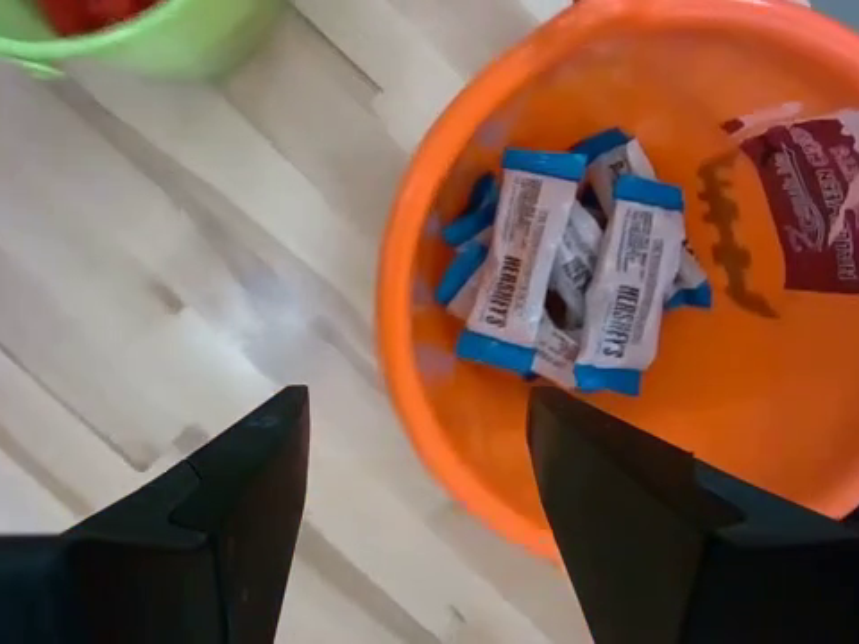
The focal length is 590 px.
Q1. does the gripper's pointing line pass within 1 in of the blue-and-white bar candies at (569, 269)
Yes or no?
A1. no

Q2. Would the gripper still be short of the round orange plastic pail at (777, 412) after advancing 5 in in the direction it points? Yes or no?
A2. no

Q3. How much distance separates the camera from the blue-and-white bar candies at (569, 269)?
A3. approximately 10.1 in

Q4. How far does the round orange plastic pail at (777, 412) sit to either side of the jaws?
A4. right by 5.2 in

